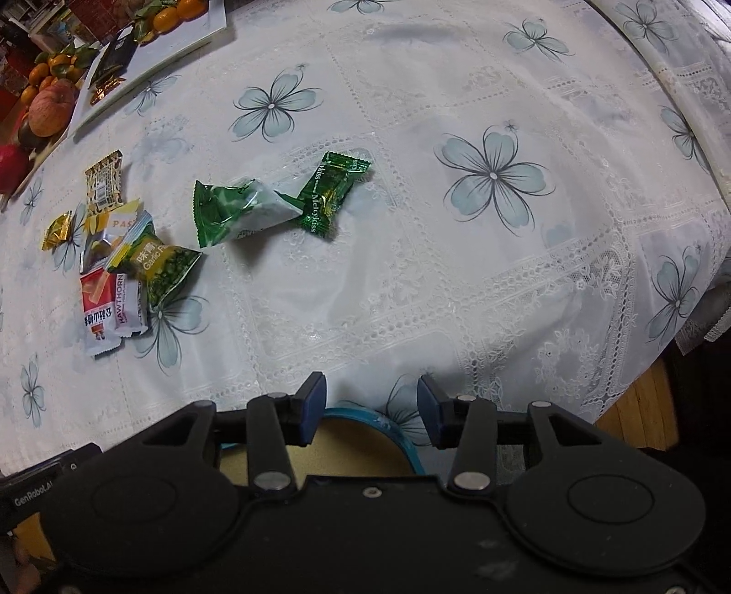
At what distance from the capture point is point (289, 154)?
22.0 cm

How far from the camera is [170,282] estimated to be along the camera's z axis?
198 mm

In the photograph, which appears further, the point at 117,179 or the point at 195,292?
the point at 117,179

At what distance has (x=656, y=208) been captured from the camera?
0.573ft

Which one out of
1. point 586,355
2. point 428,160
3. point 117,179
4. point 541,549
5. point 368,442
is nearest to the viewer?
point 541,549

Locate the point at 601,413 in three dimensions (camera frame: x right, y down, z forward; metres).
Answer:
(0.177, 0.088, 0.214)

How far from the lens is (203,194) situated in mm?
194

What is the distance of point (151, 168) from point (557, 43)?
39.0 cm

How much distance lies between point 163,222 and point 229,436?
208 mm

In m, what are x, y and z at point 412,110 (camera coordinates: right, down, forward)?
(0.027, -0.136, 0.216)

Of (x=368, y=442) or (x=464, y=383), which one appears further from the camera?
(x=464, y=383)

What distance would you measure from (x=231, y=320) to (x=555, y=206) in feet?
0.722

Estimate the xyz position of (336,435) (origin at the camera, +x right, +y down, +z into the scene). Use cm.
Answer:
(-1.8, 6.4, 15.2)

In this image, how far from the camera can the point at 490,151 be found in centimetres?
20.4

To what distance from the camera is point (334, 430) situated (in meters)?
0.153

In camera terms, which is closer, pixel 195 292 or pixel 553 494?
pixel 553 494

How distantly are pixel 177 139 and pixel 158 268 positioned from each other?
0.436ft

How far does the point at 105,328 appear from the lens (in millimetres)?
205

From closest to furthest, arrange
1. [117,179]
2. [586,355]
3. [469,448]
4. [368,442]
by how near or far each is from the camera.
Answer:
[469,448]
[368,442]
[586,355]
[117,179]

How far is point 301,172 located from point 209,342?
5.04 inches

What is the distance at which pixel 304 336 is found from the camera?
196 mm

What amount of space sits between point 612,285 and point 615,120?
6.08 inches

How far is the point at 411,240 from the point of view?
0.653 ft
